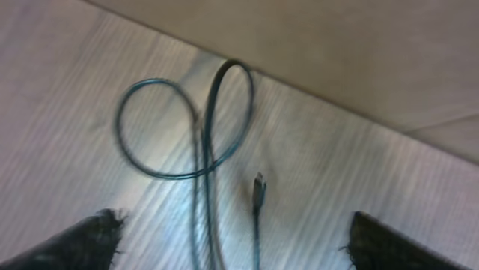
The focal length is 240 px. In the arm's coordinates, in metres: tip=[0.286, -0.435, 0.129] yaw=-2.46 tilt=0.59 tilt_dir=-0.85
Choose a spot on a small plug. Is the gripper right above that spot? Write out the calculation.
Small plug: at (260, 183)
Going straight down, the gripper lands at: (241, 194)
Offset right in the picture ≈ 0.017 m
Offset up in the picture ≈ 0.011 m
Picture right, in the arm's axes = (cos(yaw), sin(yaw)) = (cos(-2.46), sin(-2.46)) = (-0.777, -0.630)
Picture up, in the arm's axes = (-sin(yaw), cos(yaw)) = (0.630, -0.777)
Move = offset right × picture right + offset up × picture up = 0.017 × (-0.777, -0.630) + 0.011 × (0.630, -0.777) = (-0.006, -0.019) m
Goal = tip + move = (0.286, -0.435) + (-0.006, -0.019) = (0.280, -0.454) m
Distance to move = √((-0.006)² + (-0.019)²) = 0.01992 m
Lined up (within 0.02 m)? 0.01992 < 0.02, so yes
